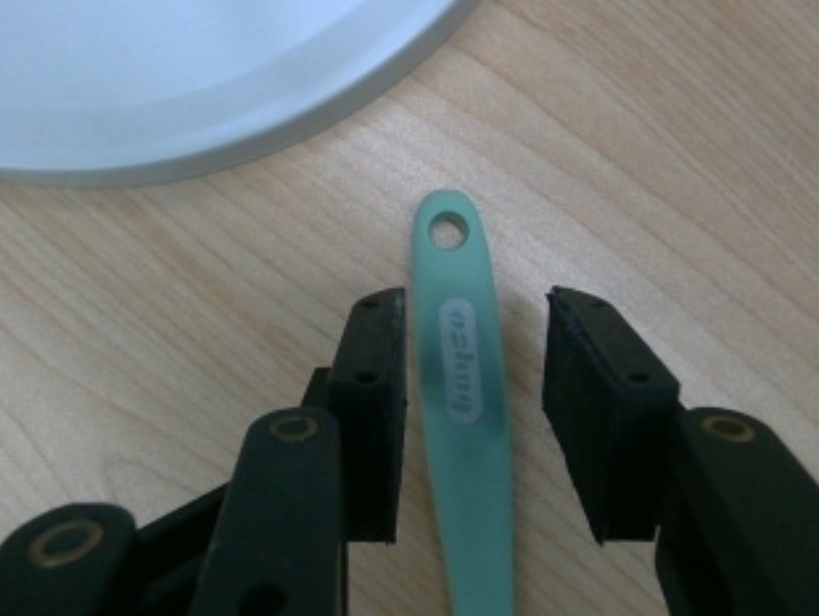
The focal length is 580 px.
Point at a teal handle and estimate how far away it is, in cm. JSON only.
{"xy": [461, 379], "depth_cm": 11.4}
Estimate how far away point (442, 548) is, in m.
0.116
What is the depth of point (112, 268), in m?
0.121
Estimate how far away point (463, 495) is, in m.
0.114
